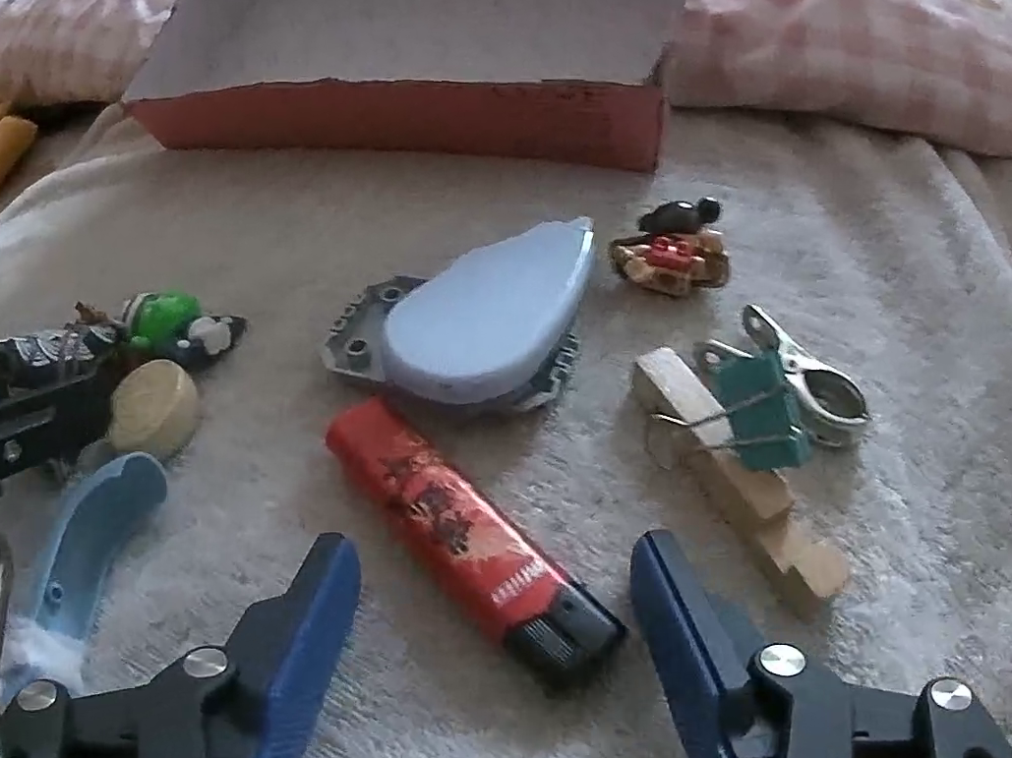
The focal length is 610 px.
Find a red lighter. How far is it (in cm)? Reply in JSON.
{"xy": [467, 526], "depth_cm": 12.2}
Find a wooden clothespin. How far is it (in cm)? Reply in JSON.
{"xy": [744, 486], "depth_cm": 12.4}
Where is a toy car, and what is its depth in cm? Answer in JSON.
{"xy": [675, 249], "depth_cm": 17.6}
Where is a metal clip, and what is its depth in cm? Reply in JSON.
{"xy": [810, 377], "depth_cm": 14.5}
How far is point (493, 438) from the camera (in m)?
0.149
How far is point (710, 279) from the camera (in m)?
0.175
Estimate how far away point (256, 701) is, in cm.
6.9
